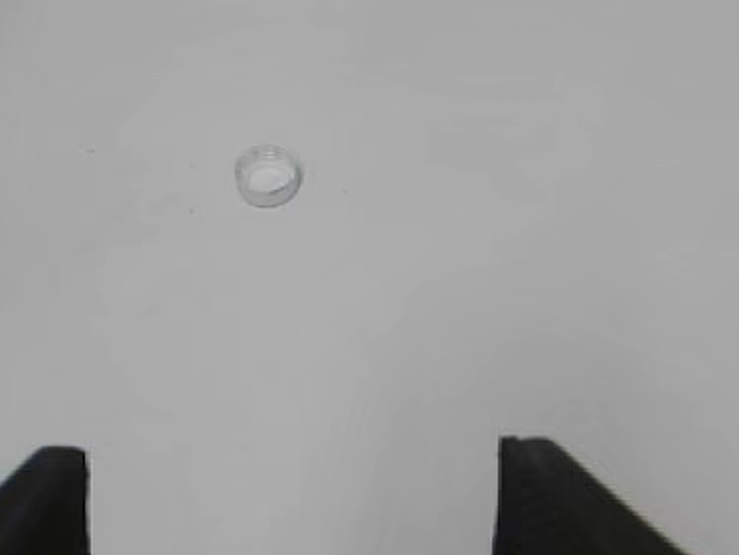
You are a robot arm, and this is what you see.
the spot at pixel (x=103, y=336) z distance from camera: 41.4cm
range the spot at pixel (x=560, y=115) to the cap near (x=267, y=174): 15.0cm
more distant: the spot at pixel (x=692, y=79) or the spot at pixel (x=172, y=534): the spot at pixel (x=692, y=79)
